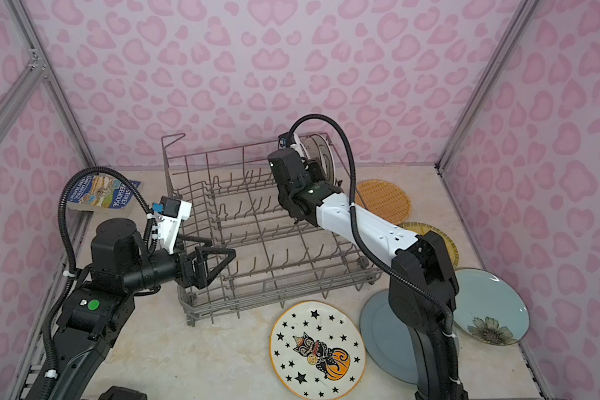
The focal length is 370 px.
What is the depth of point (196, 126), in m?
1.137
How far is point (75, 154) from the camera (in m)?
1.168
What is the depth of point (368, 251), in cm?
61.1
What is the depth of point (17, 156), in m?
0.890
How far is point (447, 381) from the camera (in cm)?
61.7
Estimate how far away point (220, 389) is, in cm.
80.7
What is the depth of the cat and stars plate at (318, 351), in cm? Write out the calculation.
Real span ≈ 22.2 cm
Opposite edges: (269, 351), (366, 351)
Span in pixels = 366 - 269 = 97 px
Depth = focal length × real span / span in pixels = 370 × 22.2 / 97 = 84.7 cm
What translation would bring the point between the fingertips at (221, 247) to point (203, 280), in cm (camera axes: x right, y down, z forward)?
-2.2, 4.0, -9.0
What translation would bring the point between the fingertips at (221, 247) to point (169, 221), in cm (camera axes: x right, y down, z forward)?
-8.2, -5.1, -6.5
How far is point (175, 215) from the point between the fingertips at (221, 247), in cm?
11.7
